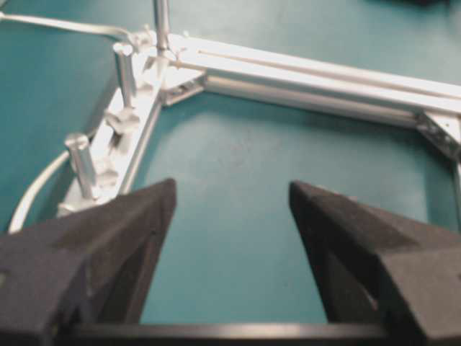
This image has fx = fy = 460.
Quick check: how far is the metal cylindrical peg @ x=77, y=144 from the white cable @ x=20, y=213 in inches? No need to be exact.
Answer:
3 inches
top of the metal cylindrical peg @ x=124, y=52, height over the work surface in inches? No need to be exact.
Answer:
3 inches
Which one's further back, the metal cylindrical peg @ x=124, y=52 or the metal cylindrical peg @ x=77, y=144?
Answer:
the metal cylindrical peg @ x=124, y=52
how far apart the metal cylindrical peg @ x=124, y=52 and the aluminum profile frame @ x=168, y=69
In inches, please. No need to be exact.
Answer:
3 inches
